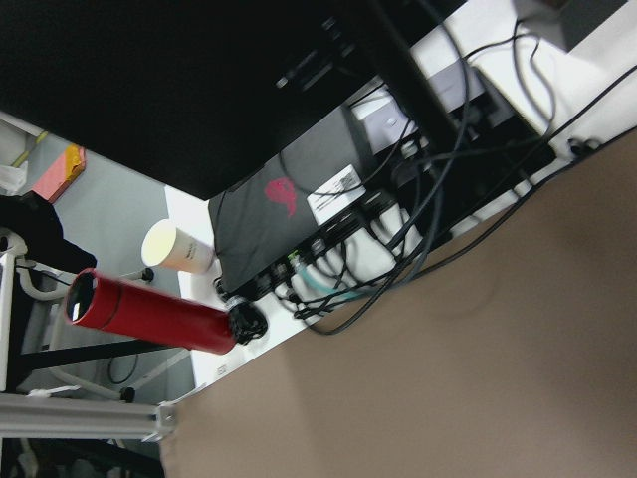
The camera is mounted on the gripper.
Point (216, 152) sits 67 cm from the camera.
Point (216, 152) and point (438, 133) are 34 cm apart.
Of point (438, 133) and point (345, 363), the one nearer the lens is point (438, 133).
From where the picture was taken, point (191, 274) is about 81 cm away.
